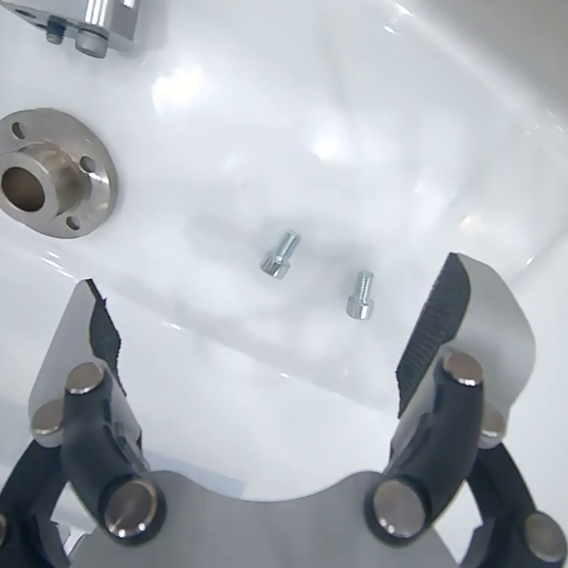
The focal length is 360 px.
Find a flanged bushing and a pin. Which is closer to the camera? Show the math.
Flanged bushing: pixel (51, 171), depth ≈ 14.2 cm
Pin: pixel (85, 7), depth ≈ 11.4 cm
Depths: 11.4 < 14.2
Closer to the camera: pin
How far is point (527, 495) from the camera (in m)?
0.072
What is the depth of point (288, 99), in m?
0.148
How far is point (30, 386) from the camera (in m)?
0.241
